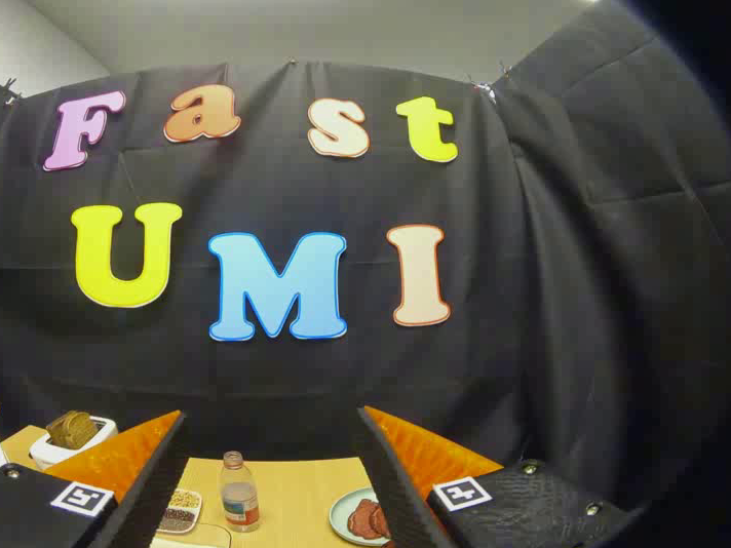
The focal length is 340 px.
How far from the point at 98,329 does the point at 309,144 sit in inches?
33.97

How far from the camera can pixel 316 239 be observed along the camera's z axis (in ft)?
2.865

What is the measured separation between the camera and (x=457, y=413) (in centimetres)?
89.7

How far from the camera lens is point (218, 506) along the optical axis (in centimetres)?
46.5

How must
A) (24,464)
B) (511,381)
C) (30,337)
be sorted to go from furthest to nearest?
(511,381) → (30,337) → (24,464)

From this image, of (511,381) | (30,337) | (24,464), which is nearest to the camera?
(24,464)

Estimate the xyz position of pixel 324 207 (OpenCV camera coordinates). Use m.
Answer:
(-0.106, -0.206, 0.894)

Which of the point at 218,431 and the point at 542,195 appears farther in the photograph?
the point at 542,195

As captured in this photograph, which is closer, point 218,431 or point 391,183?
point 218,431

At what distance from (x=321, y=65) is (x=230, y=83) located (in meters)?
0.347

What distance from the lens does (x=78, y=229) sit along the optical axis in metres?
0.663

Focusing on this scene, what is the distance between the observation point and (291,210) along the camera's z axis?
866 mm

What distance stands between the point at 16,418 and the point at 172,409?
56.3cm

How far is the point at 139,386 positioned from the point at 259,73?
3.891ft

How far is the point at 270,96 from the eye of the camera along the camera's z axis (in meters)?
0.900

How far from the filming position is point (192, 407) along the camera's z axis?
73.0cm

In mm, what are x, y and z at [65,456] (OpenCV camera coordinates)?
(-483, 378, 311)

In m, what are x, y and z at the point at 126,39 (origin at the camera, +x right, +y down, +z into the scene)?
(-1.433, -1.895, 1.268)

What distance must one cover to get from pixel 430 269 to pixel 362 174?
1.188 feet

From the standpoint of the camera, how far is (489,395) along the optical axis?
3.018 ft

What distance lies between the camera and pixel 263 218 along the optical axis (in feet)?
2.758

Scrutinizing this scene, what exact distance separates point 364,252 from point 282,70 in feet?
2.524
